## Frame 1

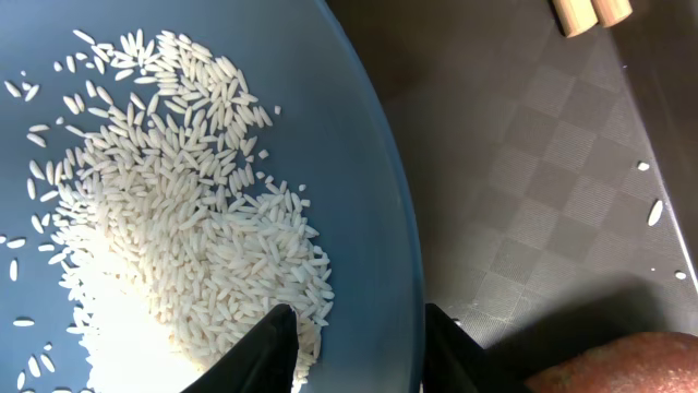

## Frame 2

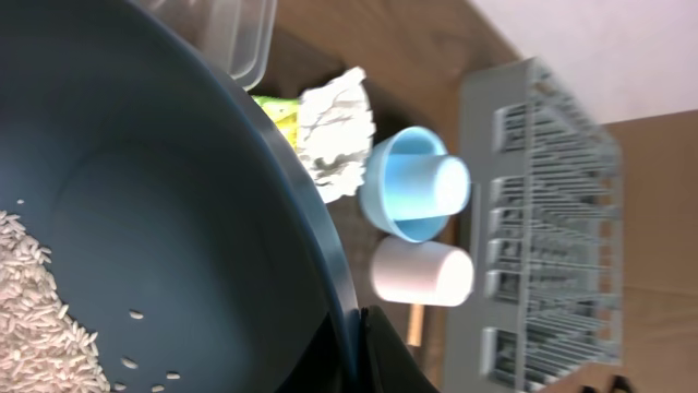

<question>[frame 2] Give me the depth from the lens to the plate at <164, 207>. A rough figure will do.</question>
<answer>about 0.12 m</answer>
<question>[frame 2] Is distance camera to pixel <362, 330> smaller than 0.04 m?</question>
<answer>no</answer>
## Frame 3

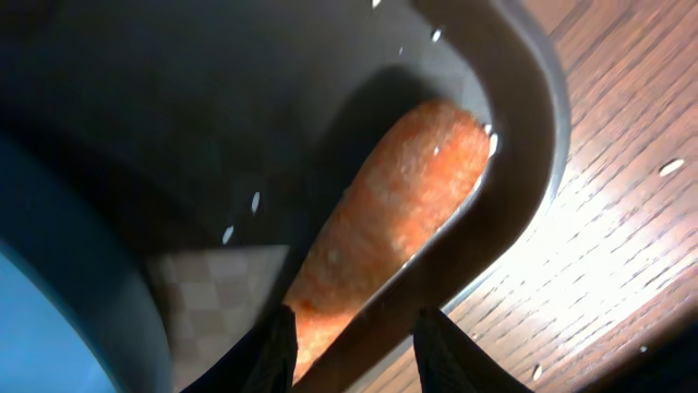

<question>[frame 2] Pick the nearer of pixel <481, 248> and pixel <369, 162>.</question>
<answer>pixel <369, 162></answer>
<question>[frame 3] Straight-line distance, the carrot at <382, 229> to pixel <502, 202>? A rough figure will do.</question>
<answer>about 0.04 m</answer>
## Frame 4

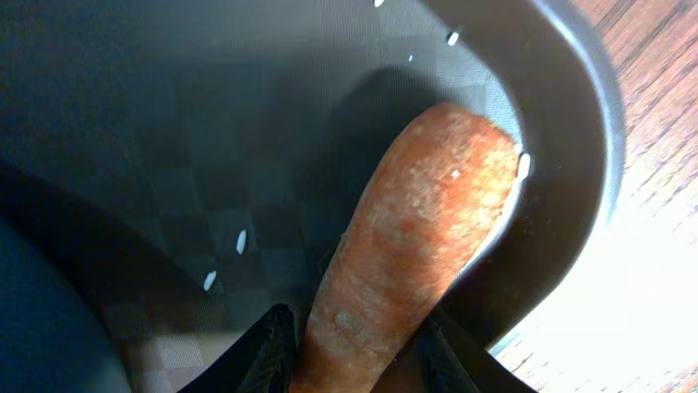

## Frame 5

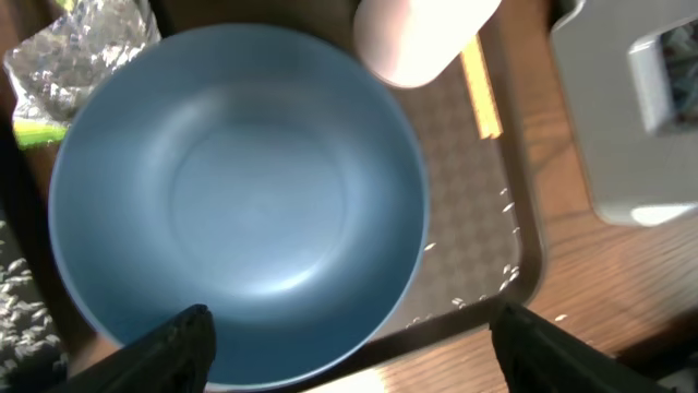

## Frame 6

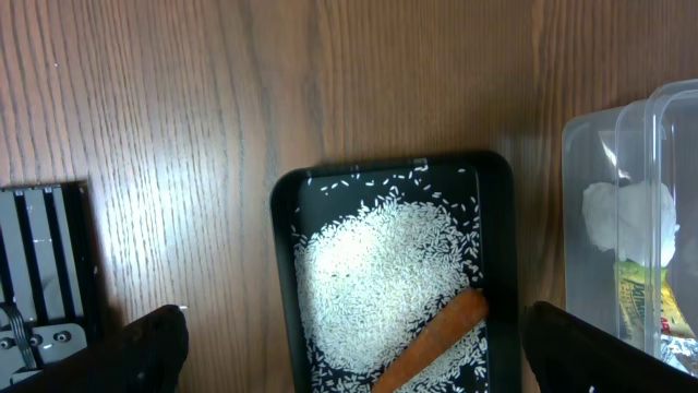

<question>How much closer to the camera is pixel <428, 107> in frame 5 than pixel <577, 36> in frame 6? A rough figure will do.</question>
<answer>0.05 m</answer>
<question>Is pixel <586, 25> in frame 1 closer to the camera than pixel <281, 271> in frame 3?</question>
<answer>yes</answer>
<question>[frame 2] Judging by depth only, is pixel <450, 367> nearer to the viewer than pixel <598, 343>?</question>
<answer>yes</answer>
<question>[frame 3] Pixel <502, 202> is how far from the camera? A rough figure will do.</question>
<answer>about 0.11 m</answer>
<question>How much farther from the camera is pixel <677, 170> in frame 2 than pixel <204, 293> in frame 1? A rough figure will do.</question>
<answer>0.68 m</answer>
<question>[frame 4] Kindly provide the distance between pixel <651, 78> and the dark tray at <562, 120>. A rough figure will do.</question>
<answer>about 0.03 m</answer>
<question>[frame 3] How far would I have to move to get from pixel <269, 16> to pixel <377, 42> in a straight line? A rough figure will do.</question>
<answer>about 0.03 m</answer>
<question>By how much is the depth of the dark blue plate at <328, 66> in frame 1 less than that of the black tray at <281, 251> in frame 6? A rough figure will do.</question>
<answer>0.20 m</answer>
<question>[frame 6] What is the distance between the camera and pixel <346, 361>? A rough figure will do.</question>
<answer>about 0.32 m</answer>
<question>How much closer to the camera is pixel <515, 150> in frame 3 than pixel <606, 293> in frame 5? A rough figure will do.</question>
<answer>0.20 m</answer>
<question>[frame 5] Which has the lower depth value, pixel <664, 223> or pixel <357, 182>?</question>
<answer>pixel <357, 182></answer>
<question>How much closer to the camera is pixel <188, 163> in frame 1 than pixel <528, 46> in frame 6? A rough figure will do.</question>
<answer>0.20 m</answer>
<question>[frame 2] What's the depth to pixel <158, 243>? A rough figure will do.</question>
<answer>about 0.12 m</answer>
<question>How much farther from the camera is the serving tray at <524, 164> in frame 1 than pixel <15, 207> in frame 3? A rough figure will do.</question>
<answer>0.03 m</answer>
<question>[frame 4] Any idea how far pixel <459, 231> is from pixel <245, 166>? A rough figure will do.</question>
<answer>about 0.05 m</answer>
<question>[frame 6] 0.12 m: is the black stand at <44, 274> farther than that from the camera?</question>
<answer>yes</answer>
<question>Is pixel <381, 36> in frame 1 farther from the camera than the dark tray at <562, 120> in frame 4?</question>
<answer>yes</answer>
